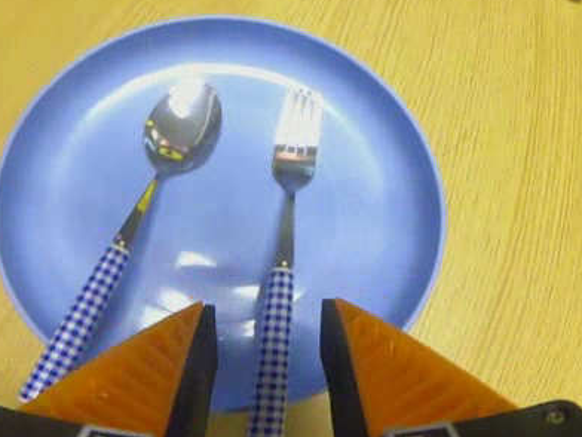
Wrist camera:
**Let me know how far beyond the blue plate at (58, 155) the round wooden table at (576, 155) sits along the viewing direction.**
Approx. 0.052 metres

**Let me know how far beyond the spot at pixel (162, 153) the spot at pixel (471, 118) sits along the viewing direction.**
Approx. 0.044 metres

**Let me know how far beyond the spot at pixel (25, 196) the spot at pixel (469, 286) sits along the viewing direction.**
Approx. 0.033 metres

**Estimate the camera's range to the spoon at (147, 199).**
Approx. 0.210 metres

